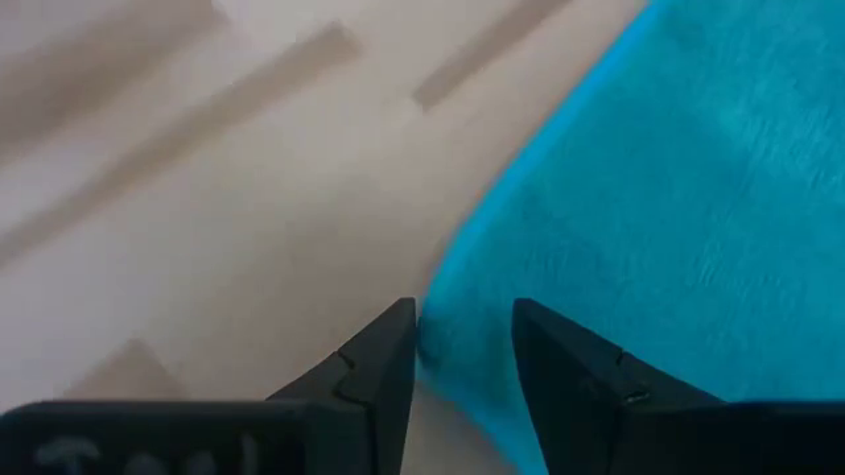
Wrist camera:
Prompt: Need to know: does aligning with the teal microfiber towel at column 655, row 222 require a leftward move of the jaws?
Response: No.

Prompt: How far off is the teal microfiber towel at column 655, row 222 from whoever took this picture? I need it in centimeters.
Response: 13.3 centimetres.

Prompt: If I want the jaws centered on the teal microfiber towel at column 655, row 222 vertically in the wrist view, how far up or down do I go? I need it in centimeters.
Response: Up 1.4 centimetres.

